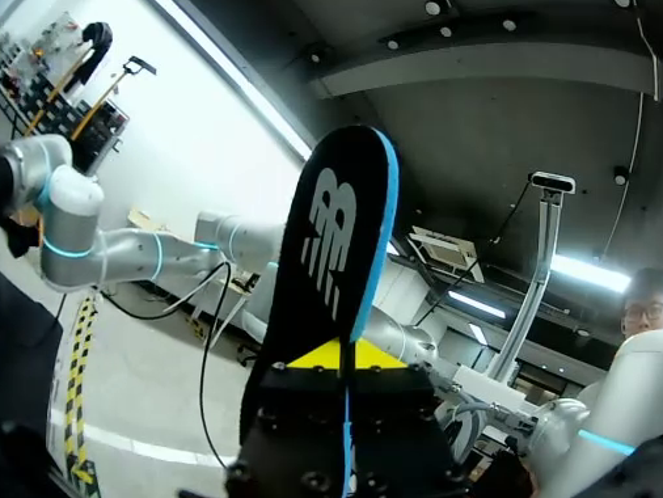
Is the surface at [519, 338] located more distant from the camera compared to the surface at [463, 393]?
Yes.
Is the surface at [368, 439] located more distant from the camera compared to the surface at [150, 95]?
No.
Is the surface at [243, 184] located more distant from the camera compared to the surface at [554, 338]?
No.
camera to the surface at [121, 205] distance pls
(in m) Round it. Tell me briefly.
Roughly 2.2 metres from the viewpoint.
